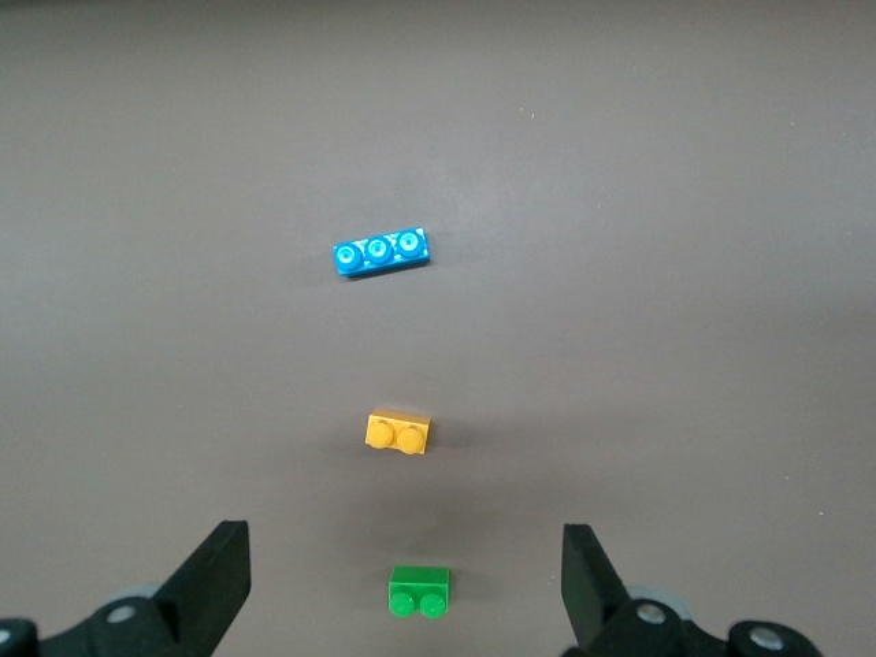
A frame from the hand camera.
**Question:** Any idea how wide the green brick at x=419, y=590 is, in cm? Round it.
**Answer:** 6 centimetres

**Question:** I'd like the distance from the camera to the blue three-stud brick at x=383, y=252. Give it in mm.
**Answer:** 534 millimetres

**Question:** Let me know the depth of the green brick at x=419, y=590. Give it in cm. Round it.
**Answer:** 55 centimetres

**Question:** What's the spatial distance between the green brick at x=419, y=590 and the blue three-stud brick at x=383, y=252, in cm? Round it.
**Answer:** 35 centimetres

